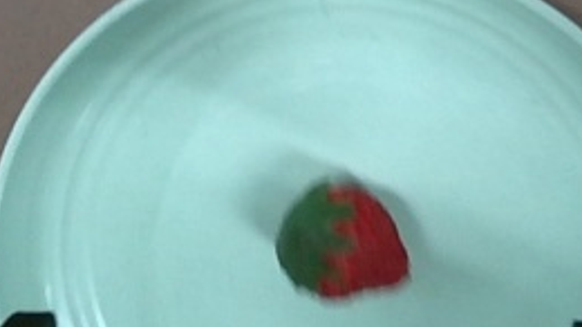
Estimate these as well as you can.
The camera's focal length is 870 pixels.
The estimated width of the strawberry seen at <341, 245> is 1.2 inches.
